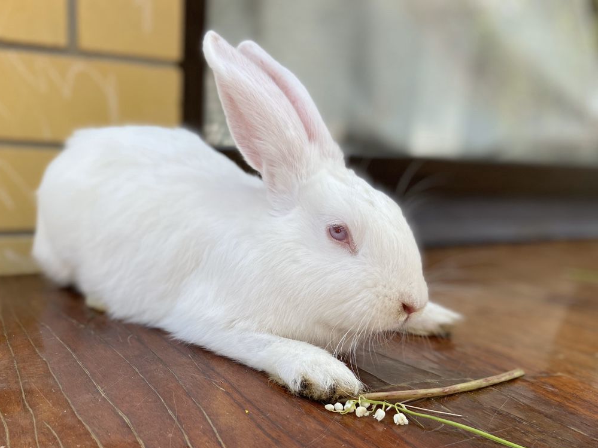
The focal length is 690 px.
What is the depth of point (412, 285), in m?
0.447
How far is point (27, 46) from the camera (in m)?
0.688
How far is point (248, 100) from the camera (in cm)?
46.5
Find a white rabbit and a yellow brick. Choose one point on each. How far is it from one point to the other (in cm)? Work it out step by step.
White rabbit: at (239, 234), depth ≈ 49.7 cm
Yellow brick: at (54, 94), depth ≈ 71.2 cm
Gap across the image ≈ 24.5 cm
Depth gap = 71.2 − 49.7 = 21.5 cm
Distance = √(gap across the image² + depth gap²) = √(24.5² + 21.5²) = 32.6 cm
